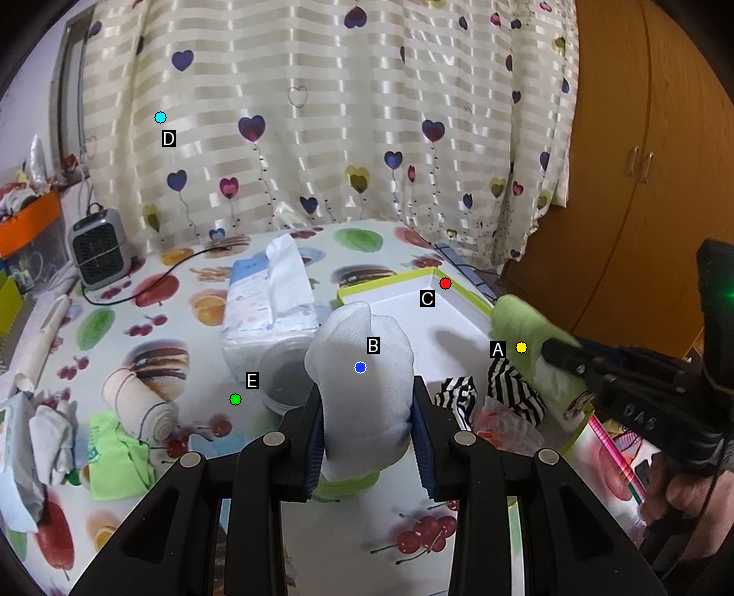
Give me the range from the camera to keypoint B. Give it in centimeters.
approx. 9.1 centimetres
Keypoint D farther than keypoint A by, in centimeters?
approx. 14.9 centimetres
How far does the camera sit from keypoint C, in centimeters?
approx. 37.3 centimetres
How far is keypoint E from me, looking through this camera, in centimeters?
approx. 23.8 centimetres
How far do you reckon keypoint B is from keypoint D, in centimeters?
approx. 63.8 centimetres
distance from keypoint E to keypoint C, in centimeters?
approx. 29.4 centimetres
